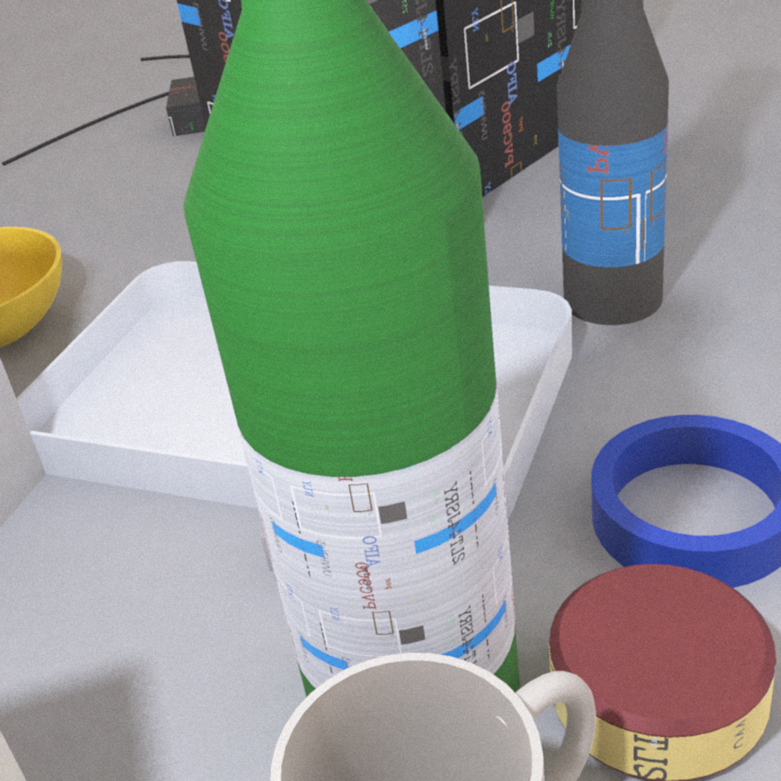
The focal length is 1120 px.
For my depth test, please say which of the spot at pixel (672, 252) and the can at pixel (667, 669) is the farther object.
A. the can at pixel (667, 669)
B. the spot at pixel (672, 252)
B. the spot at pixel (672, 252)
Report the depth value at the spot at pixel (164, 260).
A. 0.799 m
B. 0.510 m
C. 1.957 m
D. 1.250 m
A. 0.799 m
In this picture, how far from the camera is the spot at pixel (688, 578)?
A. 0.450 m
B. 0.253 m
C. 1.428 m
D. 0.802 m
A. 0.450 m
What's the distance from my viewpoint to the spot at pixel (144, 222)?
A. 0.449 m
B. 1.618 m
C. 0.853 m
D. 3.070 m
C. 0.853 m
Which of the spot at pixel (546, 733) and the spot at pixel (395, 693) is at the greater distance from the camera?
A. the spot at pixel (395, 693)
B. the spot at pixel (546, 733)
B. the spot at pixel (546, 733)
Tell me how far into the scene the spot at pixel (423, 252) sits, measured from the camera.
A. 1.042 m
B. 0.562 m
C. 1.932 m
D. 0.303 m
D. 0.303 m
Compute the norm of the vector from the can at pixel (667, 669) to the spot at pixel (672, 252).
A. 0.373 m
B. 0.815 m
A. 0.373 m
